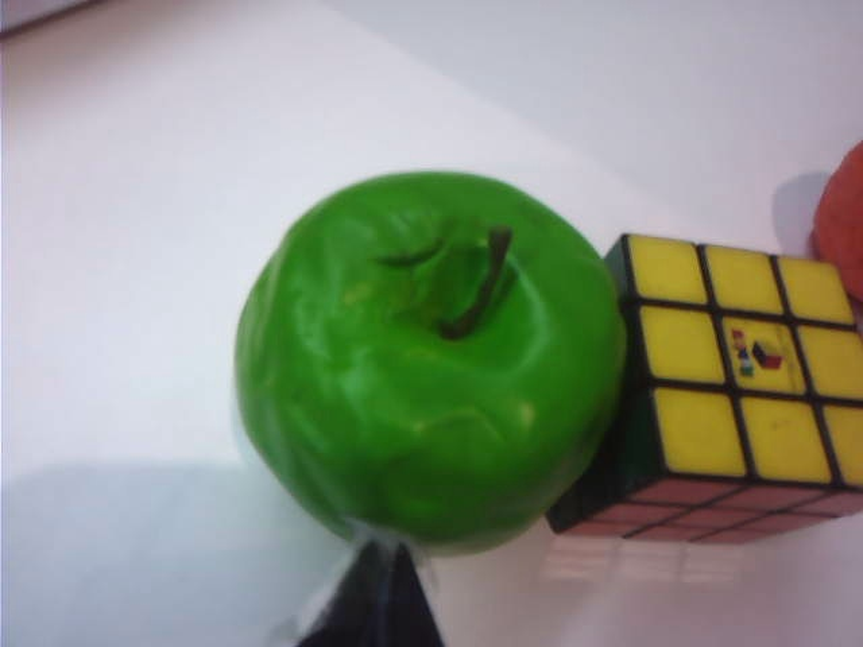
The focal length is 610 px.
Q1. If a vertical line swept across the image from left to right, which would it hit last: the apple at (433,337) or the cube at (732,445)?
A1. The cube

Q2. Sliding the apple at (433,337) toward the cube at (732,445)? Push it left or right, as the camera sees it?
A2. Right

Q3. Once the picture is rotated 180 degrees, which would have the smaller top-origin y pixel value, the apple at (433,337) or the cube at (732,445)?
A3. The cube

